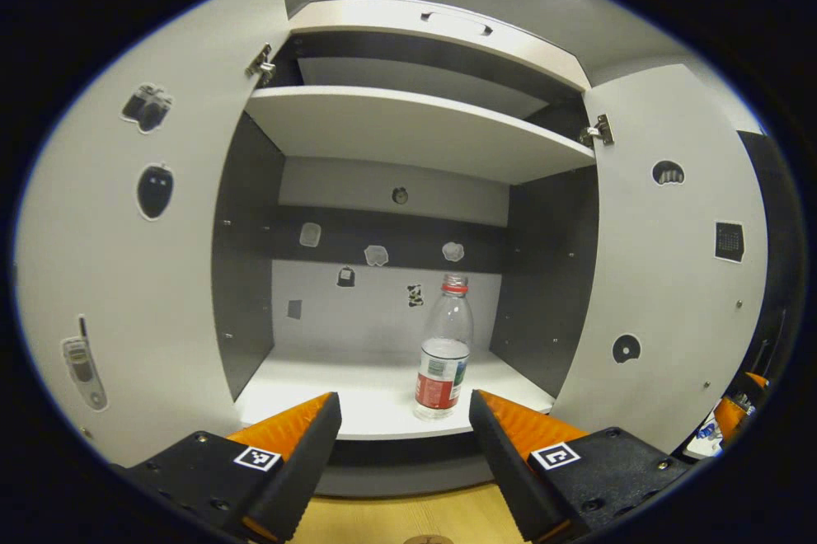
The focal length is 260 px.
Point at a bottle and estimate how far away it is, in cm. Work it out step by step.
Location: (450, 322)
Edges: (421, 343), (469, 352)
Size in pixels = √((469 − 421)² + (352 − 343)²) = 49 px
Physical size ≈ 5.8 cm
Depth = focal length × physical size ÷ size in pixels = 260 × 5.8 ÷ 49 = 30.8 cm
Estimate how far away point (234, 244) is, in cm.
28.6
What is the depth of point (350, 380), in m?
0.409
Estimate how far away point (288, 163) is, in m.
0.456
